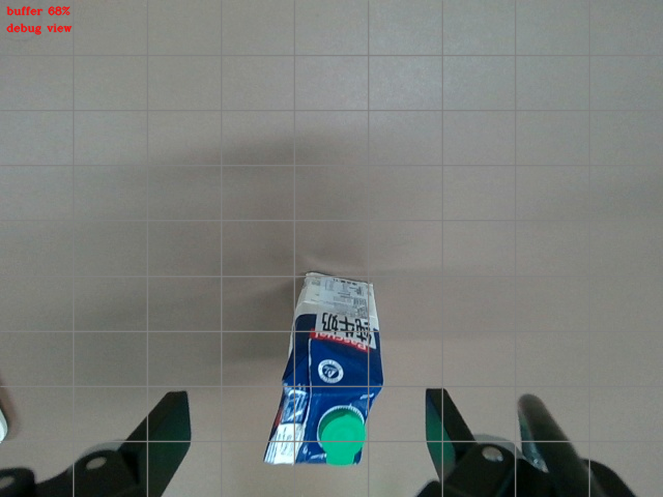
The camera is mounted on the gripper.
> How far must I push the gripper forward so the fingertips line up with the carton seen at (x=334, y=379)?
about 10.6 cm
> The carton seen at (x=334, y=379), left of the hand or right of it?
right
